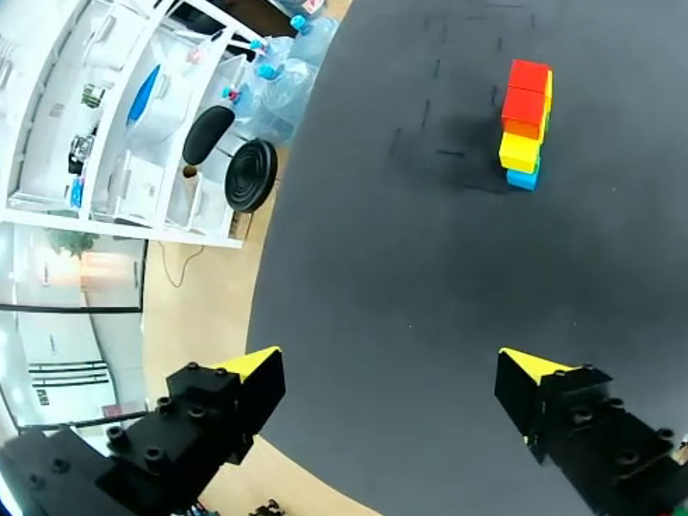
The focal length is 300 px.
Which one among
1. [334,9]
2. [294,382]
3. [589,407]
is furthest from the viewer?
[334,9]

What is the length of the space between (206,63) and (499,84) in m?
1.455

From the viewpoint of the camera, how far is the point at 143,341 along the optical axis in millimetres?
2704

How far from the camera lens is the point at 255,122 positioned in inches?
47.50

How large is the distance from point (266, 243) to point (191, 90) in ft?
3.792

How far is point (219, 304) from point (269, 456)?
39.75 inches

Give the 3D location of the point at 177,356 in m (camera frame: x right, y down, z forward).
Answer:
(-1.470, 0.852, 2.168)

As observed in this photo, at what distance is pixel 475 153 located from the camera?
11.67 inches

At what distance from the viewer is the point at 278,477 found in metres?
1.456

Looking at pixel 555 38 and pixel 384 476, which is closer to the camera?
pixel 555 38

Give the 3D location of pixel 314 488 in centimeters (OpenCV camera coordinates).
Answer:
(-22.5, 130.9, 130.3)

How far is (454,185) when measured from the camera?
30.9cm

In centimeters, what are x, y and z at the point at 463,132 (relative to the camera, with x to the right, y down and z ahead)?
(13.7, -14.9, 30.5)

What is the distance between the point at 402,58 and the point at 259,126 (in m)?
1.047

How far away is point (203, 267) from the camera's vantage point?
1.927 m

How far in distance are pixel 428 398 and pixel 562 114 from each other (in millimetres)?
371

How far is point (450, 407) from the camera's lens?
0.295 m

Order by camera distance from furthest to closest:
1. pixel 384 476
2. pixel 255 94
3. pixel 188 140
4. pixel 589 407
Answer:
pixel 255 94 > pixel 188 140 > pixel 384 476 > pixel 589 407

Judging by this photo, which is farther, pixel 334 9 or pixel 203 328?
pixel 203 328

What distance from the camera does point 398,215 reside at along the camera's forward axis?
346 mm

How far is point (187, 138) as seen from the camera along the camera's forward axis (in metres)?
1.041

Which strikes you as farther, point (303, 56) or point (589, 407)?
point (303, 56)

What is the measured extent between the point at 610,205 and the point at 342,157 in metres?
0.345
